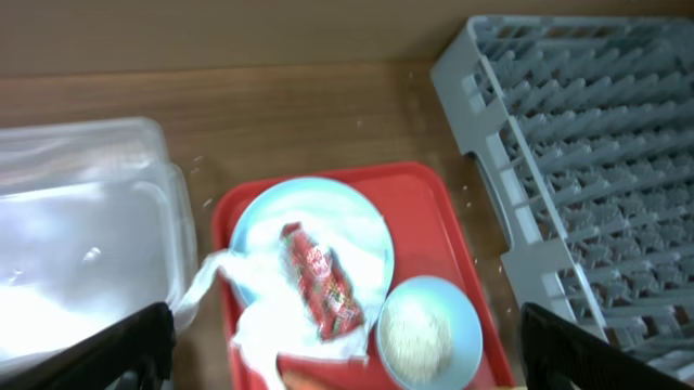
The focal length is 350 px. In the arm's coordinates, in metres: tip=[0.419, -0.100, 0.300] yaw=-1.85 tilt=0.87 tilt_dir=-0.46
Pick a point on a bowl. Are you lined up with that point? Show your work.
Bowl: pixel (429, 290)
Going straight down, the gripper lands at: (286, 334)
Error right in the image ≈ 0.161 m
Error up in the image ≈ 0.049 m
Image right, in the arm's axes = (cos(yaw), sin(yaw)) = (cos(-1.85), sin(-1.85)) = (-0.276, -0.961)
Image up, in the arm's axes = (-sin(yaw), cos(yaw)) = (0.961, -0.276)
Move = error right × image right + error up × image up = 0.161 × (-0.276, -0.961) + 0.049 × (0.961, -0.276) = (0.003, -0.168) m
New position = tip + move = (0.419, -0.100) + (0.003, -0.168) = (0.422, -0.268) m
Length of the move = √(0.003² + (-0.168)²) = 0.168 m
Lined up (within 0.02 m)? 0.168 ≥ 0.02, so no
